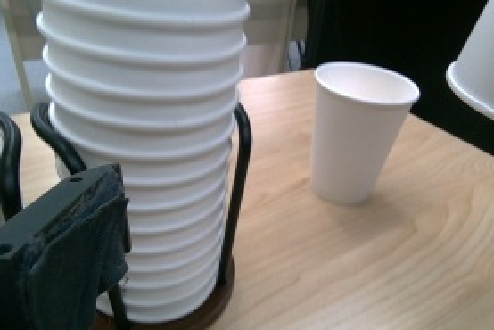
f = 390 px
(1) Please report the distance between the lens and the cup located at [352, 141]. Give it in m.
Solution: Approximately 0.317 m
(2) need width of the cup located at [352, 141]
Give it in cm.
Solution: Approximately 6.8 cm
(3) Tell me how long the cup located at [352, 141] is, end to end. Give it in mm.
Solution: Approximately 127 mm
